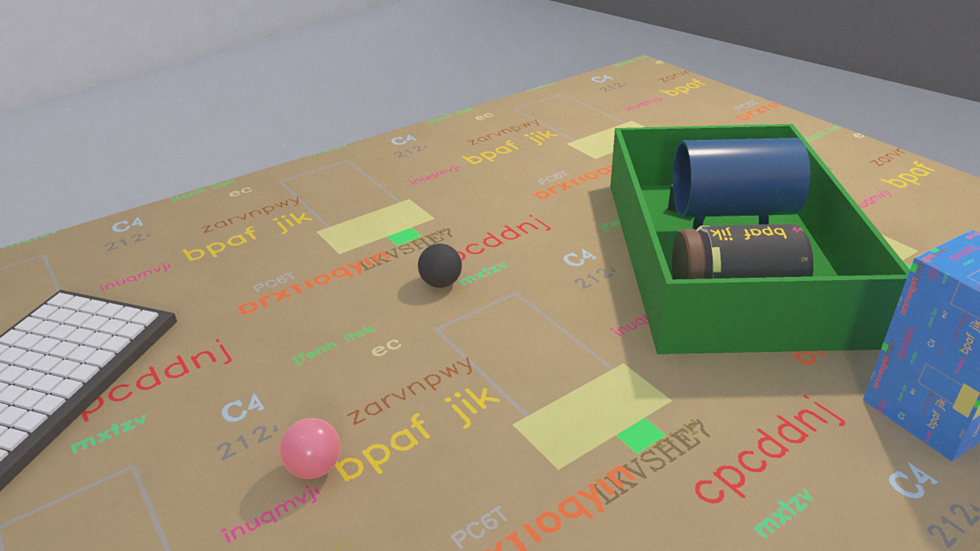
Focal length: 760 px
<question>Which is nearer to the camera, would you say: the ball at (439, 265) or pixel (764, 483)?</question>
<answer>pixel (764, 483)</answer>
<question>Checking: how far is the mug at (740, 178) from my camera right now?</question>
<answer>71.4cm</answer>
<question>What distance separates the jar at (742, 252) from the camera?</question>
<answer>65.7cm</answer>
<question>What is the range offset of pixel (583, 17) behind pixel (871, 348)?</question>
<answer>297.4cm</answer>
